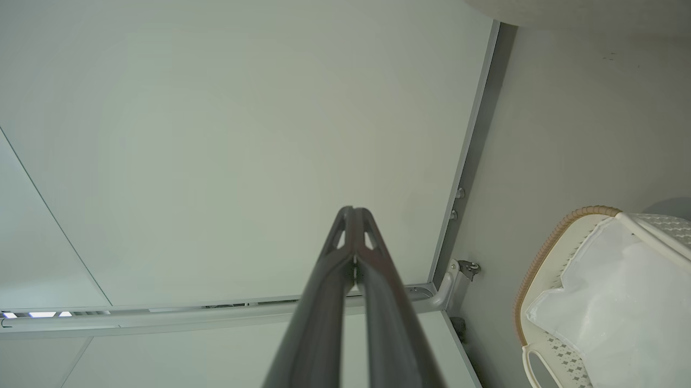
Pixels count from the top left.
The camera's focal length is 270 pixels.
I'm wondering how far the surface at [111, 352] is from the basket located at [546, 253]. 110.1 cm
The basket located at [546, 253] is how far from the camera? 40.4 cm
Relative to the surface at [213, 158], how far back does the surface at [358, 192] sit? 10.6 cm
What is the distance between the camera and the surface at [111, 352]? 73.5 cm
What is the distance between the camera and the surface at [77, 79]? 55.3 cm
